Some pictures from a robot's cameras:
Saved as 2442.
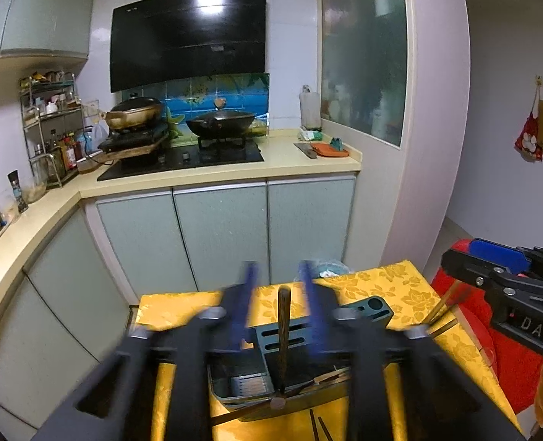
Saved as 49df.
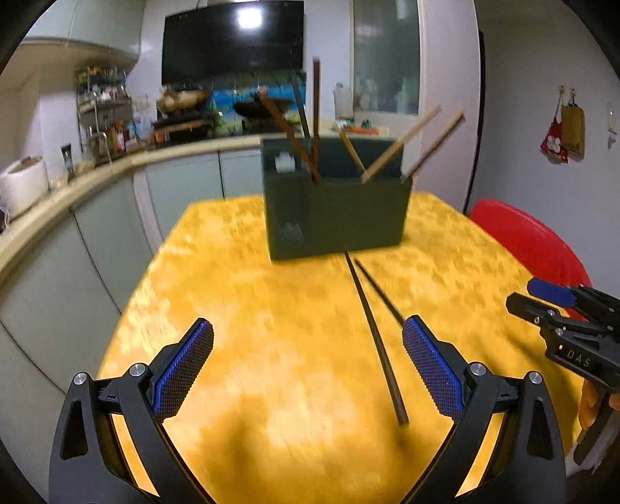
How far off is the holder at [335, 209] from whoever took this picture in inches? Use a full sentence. The holder at [335, 209] is at a depth of 11.9 inches.
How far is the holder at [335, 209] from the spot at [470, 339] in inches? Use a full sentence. The spot at [470, 339] lies at a distance from the holder at [335, 209] of about 9.1 inches.
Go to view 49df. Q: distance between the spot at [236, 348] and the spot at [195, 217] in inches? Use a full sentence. The segment joining the spot at [236, 348] and the spot at [195, 217] has a length of 13.7 inches.
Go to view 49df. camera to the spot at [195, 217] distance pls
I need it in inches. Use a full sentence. The camera's distance to the spot at [195, 217] comes out to 18.2 inches.
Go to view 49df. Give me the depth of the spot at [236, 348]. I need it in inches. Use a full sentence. Measured from the camera, the spot at [236, 348] is 8.3 inches away.
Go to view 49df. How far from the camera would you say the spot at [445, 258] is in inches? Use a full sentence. In camera coordinates, the spot at [445, 258] has a depth of 13.4 inches.
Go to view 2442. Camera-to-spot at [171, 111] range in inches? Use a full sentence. The distance from the camera to the spot at [171, 111] is 44.6 inches.
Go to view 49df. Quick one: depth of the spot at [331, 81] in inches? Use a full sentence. The distance from the camera to the spot at [331, 81] is 48.2 inches.
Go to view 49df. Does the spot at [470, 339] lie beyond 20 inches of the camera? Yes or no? No.
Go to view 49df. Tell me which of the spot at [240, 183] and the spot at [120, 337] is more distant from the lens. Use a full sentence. Looking at the spot at [240, 183] and the spot at [120, 337], the one further back is the spot at [240, 183].
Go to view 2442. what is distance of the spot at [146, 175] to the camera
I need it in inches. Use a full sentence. The depth of the spot at [146, 175] is 32.1 inches.
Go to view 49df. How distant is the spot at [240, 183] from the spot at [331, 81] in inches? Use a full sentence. Between the spot at [331, 81] and the spot at [240, 183], the distance is 37.2 inches.
